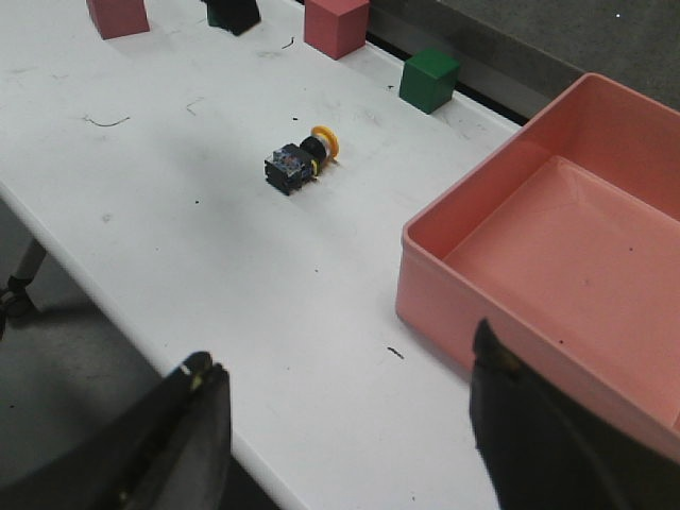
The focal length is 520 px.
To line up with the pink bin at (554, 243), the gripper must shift right.
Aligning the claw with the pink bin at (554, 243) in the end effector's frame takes 203 mm to the right and 107 mm down.
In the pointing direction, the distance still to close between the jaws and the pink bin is 376 mm.
